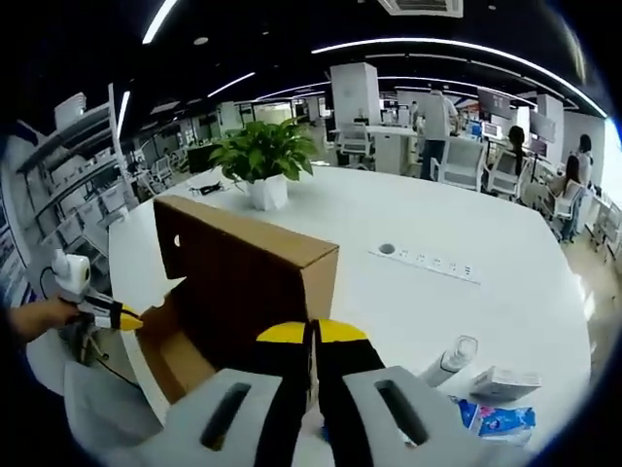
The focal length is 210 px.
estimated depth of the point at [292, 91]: 5.39 m
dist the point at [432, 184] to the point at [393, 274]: 0.63 m
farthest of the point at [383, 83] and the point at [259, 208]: the point at [383, 83]
